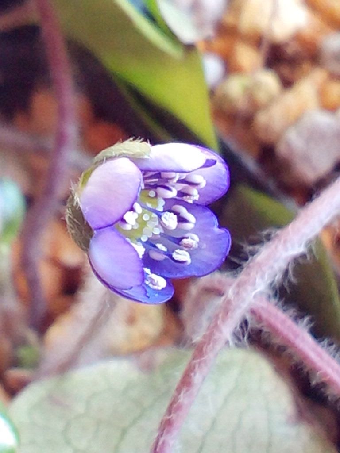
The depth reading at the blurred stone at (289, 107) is 114 millimetres.
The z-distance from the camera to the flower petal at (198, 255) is 76 millimetres.
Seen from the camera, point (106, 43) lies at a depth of 101 millimetres.
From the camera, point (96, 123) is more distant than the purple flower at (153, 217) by 43 millimetres.
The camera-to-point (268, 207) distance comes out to 99 millimetres.
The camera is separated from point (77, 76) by 117 millimetres.
